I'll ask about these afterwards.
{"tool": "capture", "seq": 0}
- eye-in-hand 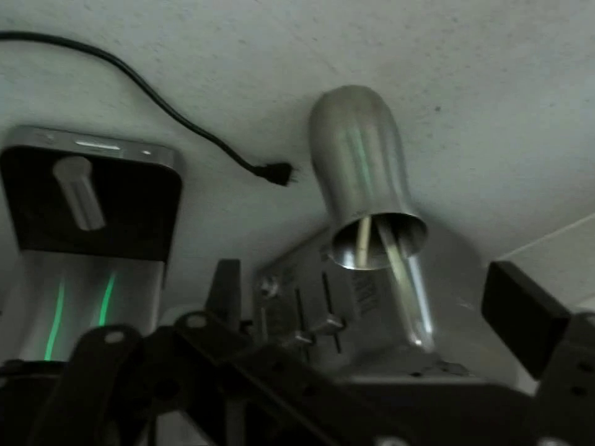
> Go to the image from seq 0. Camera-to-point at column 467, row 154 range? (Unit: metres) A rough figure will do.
about 0.52 m
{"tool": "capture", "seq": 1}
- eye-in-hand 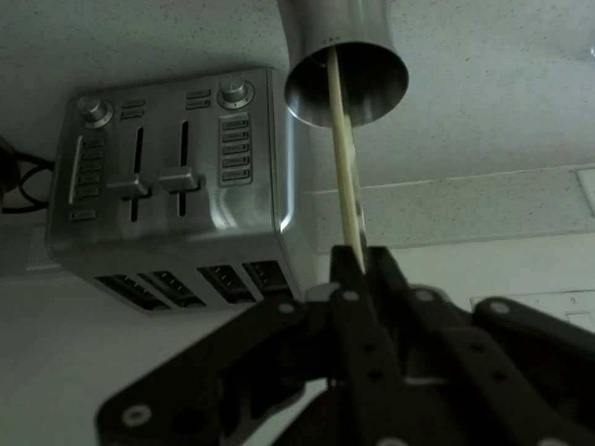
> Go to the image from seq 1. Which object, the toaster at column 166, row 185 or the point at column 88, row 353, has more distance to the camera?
the point at column 88, row 353
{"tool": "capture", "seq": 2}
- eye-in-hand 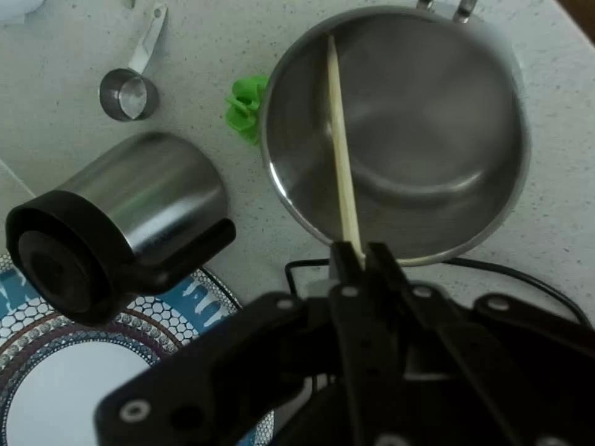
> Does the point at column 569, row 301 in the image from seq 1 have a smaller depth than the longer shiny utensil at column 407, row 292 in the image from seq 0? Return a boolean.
false
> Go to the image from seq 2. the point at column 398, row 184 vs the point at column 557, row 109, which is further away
the point at column 398, row 184
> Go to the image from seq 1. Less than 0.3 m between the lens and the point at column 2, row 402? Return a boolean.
false
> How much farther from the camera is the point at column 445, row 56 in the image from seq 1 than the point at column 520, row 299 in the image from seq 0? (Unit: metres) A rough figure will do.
0.34 m
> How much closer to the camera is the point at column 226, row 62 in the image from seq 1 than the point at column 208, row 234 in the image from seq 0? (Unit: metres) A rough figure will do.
0.13 m
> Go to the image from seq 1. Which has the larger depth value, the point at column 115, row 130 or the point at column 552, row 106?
the point at column 552, row 106
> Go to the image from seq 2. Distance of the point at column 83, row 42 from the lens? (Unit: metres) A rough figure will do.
about 0.49 m
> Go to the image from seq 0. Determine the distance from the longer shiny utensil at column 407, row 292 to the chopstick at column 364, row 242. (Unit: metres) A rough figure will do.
about 0.12 m
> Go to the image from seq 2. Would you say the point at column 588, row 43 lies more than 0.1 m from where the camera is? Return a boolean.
true
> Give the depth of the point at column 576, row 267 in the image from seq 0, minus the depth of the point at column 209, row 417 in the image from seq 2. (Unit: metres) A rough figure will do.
0.55 m
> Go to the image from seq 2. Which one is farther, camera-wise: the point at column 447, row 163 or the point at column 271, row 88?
the point at column 447, row 163
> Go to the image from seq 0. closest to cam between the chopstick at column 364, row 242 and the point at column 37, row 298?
the chopstick at column 364, row 242
